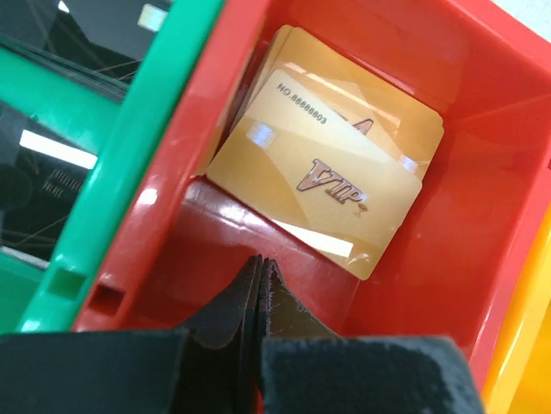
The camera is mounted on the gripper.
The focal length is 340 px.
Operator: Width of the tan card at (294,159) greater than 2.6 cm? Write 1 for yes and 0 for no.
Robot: 1
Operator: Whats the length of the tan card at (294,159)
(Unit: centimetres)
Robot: About 8.5 cm
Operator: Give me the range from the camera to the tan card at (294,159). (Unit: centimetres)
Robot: About 14.1 cm
